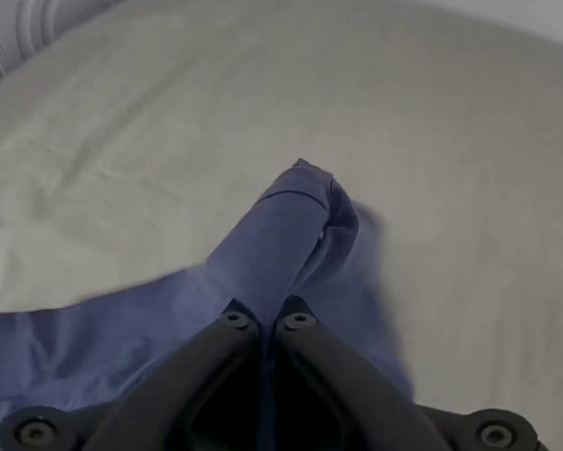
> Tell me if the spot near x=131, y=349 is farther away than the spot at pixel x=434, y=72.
Nope.
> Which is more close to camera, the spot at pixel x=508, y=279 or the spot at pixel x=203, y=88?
The spot at pixel x=508, y=279 is in front.
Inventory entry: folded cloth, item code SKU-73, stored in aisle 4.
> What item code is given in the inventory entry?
SKU-73
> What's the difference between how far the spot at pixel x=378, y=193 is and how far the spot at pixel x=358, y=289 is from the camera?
The spot at pixel x=378, y=193 is 5.2 cm farther back.
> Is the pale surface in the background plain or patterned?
Plain, with faint creases
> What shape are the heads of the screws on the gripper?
Round
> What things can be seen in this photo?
A piece of blue-purple fabric, a dark gripper with screws holding it, and a pale, lightly creased surface.
